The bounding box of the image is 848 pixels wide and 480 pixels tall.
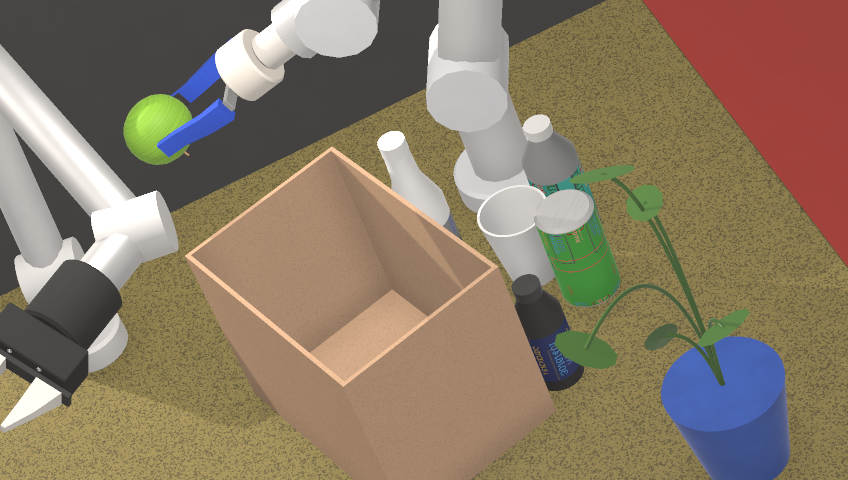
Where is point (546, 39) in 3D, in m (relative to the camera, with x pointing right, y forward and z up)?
(0.147, 3.429, 0.240)

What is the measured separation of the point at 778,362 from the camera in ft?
9.159

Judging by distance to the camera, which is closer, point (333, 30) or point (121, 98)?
point (333, 30)

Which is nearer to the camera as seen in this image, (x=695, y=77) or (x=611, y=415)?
(x=611, y=415)

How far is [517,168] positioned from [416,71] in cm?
43.0

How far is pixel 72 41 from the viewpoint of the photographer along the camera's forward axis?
340.6 cm

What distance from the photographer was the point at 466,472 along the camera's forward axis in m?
2.950

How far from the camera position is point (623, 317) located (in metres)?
3.059

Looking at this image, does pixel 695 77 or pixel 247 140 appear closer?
pixel 695 77

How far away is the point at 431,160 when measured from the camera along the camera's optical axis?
131.31 inches

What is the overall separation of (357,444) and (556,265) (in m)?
0.316

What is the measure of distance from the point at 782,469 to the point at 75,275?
723mm

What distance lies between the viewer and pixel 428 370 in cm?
285.2

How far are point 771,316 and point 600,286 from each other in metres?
0.190

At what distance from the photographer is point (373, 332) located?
3.154 m

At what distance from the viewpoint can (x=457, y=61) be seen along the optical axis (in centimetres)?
310.1

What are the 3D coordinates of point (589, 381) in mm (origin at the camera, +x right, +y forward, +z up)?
(174, 3007, -149)
